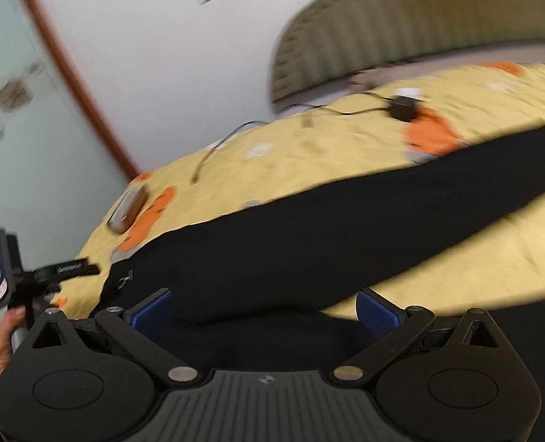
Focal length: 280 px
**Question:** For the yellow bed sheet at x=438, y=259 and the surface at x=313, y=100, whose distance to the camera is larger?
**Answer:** The surface at x=313, y=100.

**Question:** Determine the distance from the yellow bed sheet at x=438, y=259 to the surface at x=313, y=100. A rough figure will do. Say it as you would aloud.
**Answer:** Ninety-one centimetres.

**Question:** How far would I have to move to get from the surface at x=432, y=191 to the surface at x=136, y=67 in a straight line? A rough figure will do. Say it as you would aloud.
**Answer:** One hundred nineteen centimetres.

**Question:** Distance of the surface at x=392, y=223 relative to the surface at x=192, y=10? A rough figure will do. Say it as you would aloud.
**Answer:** One hundred six centimetres.

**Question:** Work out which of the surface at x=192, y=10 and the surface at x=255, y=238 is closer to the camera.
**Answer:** The surface at x=255, y=238.

